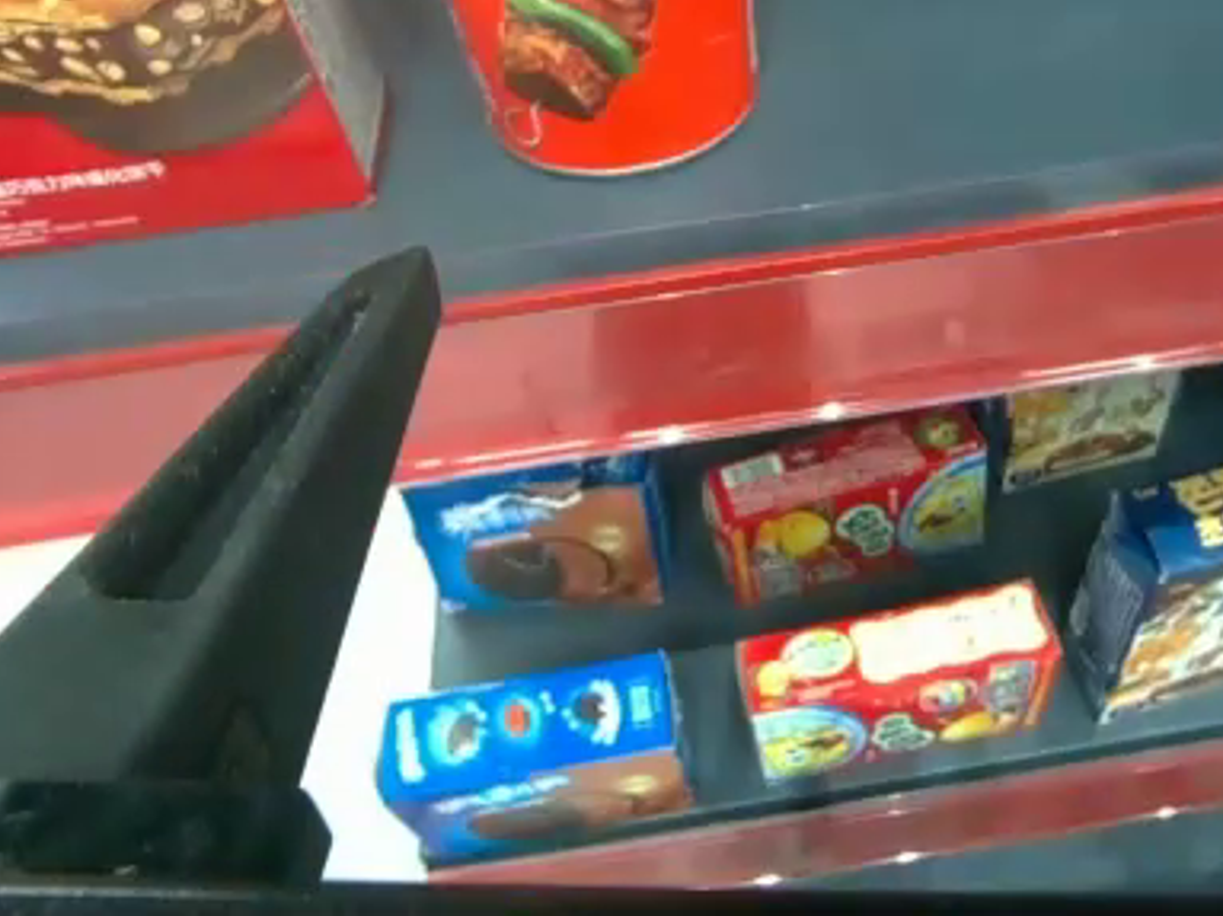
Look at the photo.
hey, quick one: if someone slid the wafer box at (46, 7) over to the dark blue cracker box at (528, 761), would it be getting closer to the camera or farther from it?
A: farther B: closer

A

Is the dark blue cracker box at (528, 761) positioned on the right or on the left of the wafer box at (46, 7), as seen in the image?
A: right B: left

A

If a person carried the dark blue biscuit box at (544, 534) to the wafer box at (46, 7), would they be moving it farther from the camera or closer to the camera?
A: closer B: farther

A

